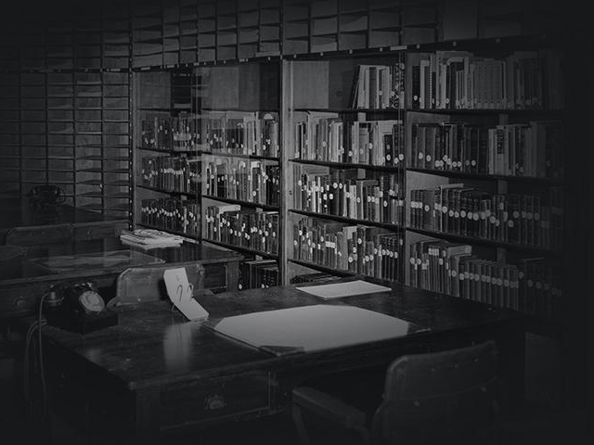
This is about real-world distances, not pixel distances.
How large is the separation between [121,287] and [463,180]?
2.36 meters

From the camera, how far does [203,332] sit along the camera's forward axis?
3126 millimetres

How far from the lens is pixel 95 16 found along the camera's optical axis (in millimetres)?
8115

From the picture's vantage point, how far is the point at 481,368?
277 cm

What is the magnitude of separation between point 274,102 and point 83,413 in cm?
352

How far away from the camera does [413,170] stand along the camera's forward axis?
5.15 meters

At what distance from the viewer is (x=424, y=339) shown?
3202mm

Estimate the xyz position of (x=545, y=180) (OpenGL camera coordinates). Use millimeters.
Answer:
(1191, 203, -4346)

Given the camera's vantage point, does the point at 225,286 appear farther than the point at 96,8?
No

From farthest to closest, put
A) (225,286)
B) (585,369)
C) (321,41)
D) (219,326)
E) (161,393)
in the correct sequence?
(321,41)
(225,286)
(585,369)
(219,326)
(161,393)

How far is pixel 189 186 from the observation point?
7246mm

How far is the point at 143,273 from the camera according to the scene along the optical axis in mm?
3759

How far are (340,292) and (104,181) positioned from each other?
16.3 ft

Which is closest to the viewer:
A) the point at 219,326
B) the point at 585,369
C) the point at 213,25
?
the point at 219,326

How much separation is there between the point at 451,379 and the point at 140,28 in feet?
19.3

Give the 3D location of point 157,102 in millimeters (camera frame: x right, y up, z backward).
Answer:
(-1194, 1027, -7694)

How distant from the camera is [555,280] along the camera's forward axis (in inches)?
172

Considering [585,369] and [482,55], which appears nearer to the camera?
[585,369]

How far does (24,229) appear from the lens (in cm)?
581

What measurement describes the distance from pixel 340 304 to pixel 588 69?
1.29 metres

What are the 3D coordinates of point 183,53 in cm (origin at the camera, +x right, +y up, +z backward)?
(-95, 142, -753)

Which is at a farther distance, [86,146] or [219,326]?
[86,146]

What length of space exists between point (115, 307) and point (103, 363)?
763mm
